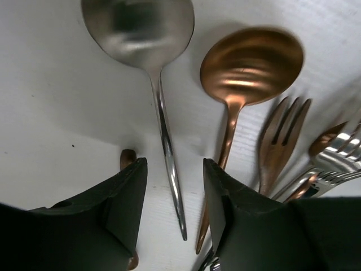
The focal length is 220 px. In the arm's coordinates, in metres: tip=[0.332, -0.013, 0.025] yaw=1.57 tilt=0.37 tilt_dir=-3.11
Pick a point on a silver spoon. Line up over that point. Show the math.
Silver spoon: pixel (140, 31)
Going straight down, the gripper lands at: (173, 156)
Gap right in the picture ≈ -0.013 m
Gap up in the picture ≈ 0.081 m
Picture right, in the arm's axes = (cos(yaw), sin(yaw)) = (cos(1.57), sin(1.57)) = (0.001, 1.000)
Picture up, in the arm's axes = (-sin(yaw), cos(yaw)) = (-1.000, 0.001)
Move = gap right * picture right + gap up * picture up = -0.013 * (0.001, 1.000) + 0.081 * (-1.000, 0.001) = (-0.081, -0.013) m
Target = tip + move = (0.332, -0.013) + (-0.081, -0.013) = (0.251, -0.026) m
Distance to move = sqrt((-0.081)^2 + (-0.013)^2) = 0.082 m
Already lined up (within 0.02 m)? 0.082 >= 0.02, so no
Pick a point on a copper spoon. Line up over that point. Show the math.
Copper spoon: pixel (251, 62)
Going straight down, the gripper lands at: (173, 156)
Gap right in the picture ≈ 0.039 m
Gap up in the picture ≈ 0.067 m
Picture right, in the arm's axes = (cos(yaw), sin(yaw)) = (cos(1.57), sin(1.57)) = (0.001, 1.000)
Picture up, in the arm's axes = (-sin(yaw), cos(yaw)) = (-1.000, 0.001)
Move = gap right * picture right + gap up * picture up = 0.039 * (0.001, 1.000) + 0.067 * (-1.000, 0.001) = (-0.067, 0.039) m
Target = tip + move = (0.332, -0.013) + (-0.067, 0.039) = (0.265, 0.026) m
Distance to move = sqrt((-0.067)^2 + 0.039^2) = 0.078 m
Already lined up (within 0.02 m)? 0.078 >= 0.02, so no
